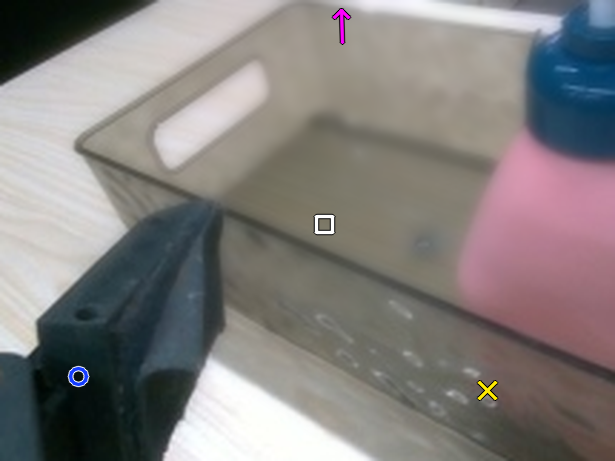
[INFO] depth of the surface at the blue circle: 7 centimeters
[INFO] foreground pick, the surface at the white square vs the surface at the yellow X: the surface at the yellow X
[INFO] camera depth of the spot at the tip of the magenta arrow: 34 centimeters
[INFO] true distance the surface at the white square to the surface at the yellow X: 15 centimeters
